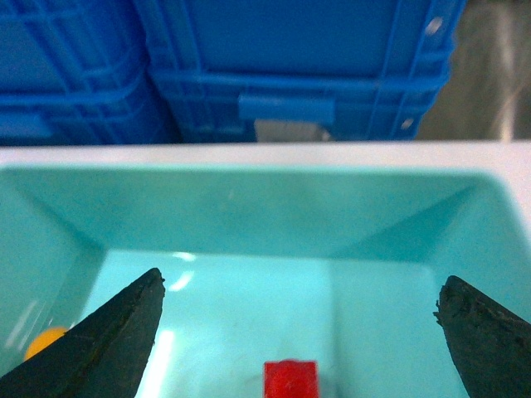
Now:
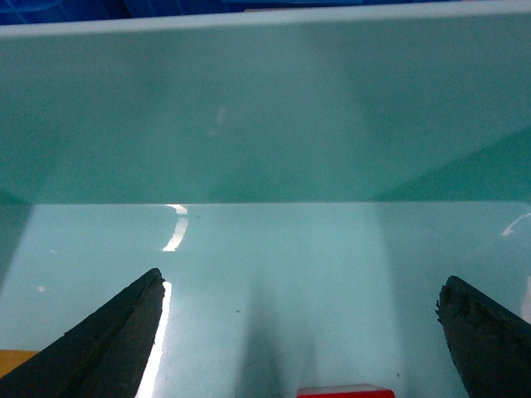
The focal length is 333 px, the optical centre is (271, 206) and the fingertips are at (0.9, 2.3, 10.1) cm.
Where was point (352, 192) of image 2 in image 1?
[312, 253]
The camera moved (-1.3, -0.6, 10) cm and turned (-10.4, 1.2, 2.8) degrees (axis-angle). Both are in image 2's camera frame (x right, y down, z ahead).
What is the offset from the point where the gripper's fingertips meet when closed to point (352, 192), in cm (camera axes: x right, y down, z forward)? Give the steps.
In image 1: (312, 253)
Lens distortion: small
With the camera's turn undone = (312, 253) rotated by (10.4, -1.2, -2.8) degrees = (305, 190)
Disparity in x = 305 − 352 = -47 px
Pixels from centre = 305 − 271 = 34 px
Depth = (focal length × move right − pixels from centre × move ahead) / disparity = (333 × (-1.3) − 34 × 10) / (-47) = (-432.9 − 340) / (-47) = -772.9 / (-47) = 16.4 cm
Right of the camera = (x − centre x) × depth / focal length = (352 − 271) × 16.4 / 333 = 4.0 cm
Down from the camera = (y − centre y) × depth / focal length = (192 − 206) × 16.4 / 333 = -0.7 cm
From the fingertips = (right, down, depth) − fingertips = (4.0, -0.7, 16.4) − (0.9, 2.3, 10.1) = (3.1, -3.0, 6.3) cm
If I closed now, would that point be between the fingertips? no
